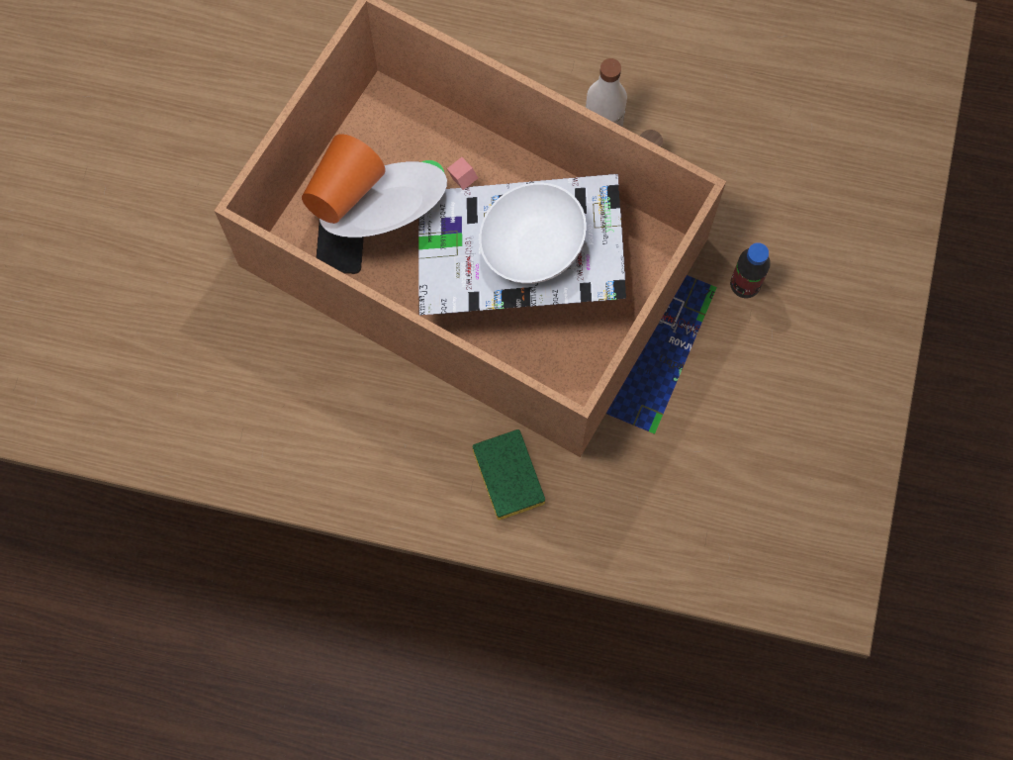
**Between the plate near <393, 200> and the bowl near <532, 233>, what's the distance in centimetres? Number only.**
22

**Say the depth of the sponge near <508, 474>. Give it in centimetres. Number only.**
236

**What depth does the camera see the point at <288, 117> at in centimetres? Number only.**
231

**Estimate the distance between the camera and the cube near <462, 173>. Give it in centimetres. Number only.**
238

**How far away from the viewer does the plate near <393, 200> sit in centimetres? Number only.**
240

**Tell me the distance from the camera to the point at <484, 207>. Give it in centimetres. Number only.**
239

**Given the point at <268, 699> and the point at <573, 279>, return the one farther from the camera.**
point at <268, 699>

